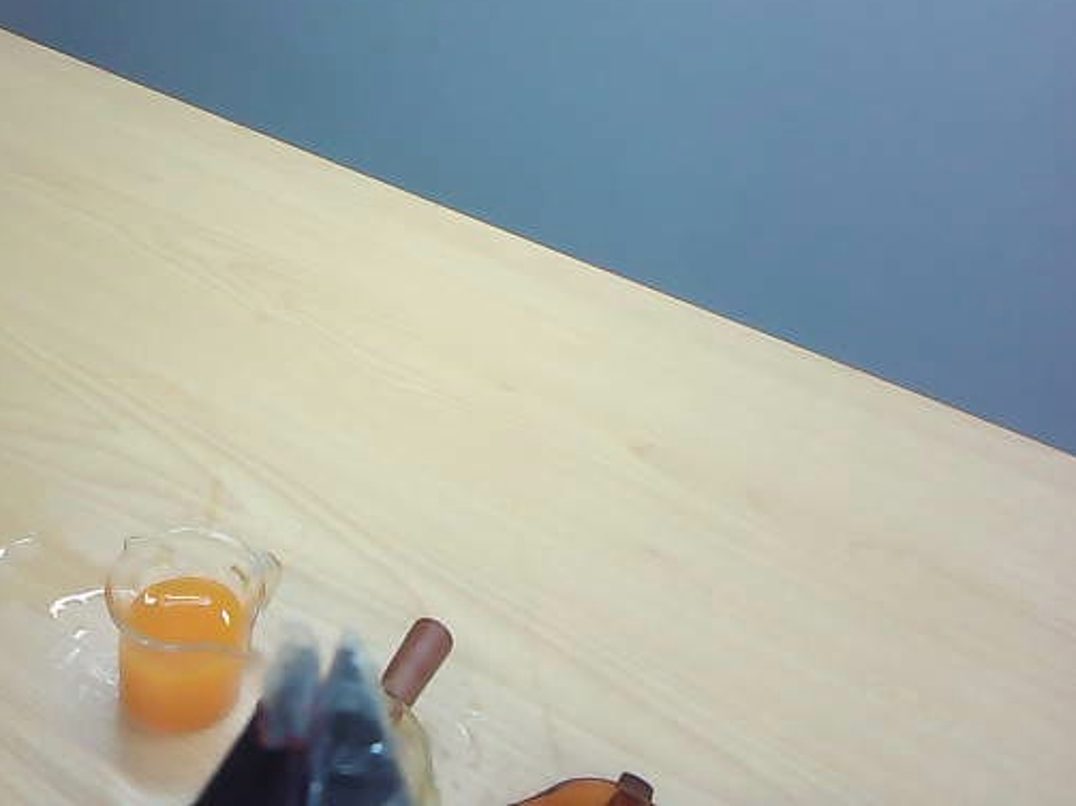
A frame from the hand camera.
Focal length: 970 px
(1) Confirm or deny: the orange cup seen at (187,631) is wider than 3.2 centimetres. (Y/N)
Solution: Y
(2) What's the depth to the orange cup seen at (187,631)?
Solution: around 38.2 centimetres
